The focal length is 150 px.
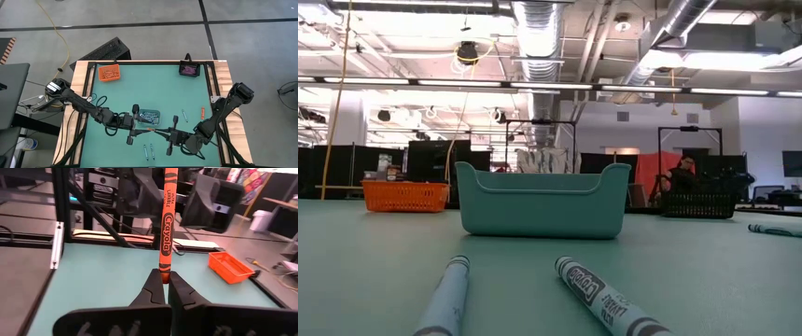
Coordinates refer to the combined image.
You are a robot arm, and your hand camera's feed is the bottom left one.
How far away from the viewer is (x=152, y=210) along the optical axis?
0.479 feet

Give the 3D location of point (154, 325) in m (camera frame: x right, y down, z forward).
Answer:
(0.001, 0.018, 0.038)

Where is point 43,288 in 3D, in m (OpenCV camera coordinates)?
(-0.277, 0.090, 0.384)

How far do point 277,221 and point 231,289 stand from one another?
5311 mm

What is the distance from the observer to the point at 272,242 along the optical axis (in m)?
4.153

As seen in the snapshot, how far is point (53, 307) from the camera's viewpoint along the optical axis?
1.128ft

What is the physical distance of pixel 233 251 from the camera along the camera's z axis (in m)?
3.033

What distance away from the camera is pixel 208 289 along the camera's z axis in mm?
528

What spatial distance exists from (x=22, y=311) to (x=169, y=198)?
417 mm

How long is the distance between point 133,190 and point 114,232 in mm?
408

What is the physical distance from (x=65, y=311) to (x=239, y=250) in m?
3.449

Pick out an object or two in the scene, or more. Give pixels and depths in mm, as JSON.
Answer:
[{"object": "orange crayon", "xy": [165, 224], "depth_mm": 107}]

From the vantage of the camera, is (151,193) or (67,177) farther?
(67,177)

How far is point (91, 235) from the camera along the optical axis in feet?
2.058

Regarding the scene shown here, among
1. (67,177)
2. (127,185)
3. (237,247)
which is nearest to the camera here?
(127,185)

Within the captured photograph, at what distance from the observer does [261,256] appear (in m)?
3.137

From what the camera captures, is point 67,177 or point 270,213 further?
point 270,213

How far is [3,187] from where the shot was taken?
2.390 metres
